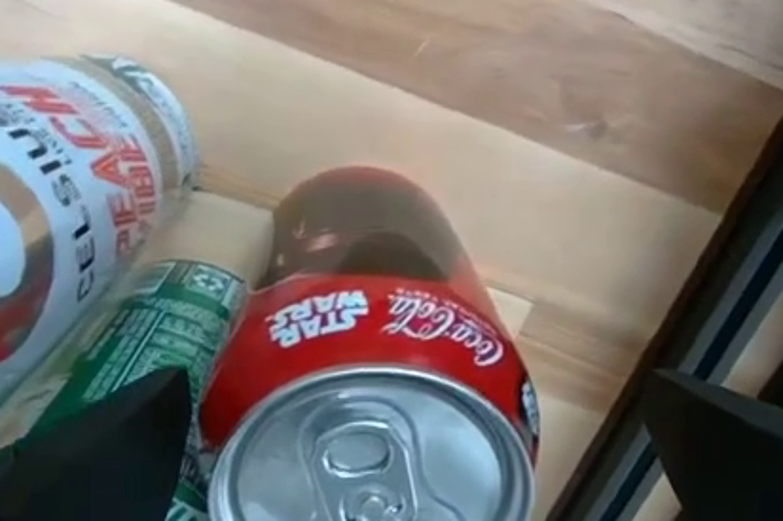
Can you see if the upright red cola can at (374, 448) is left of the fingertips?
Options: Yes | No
Yes
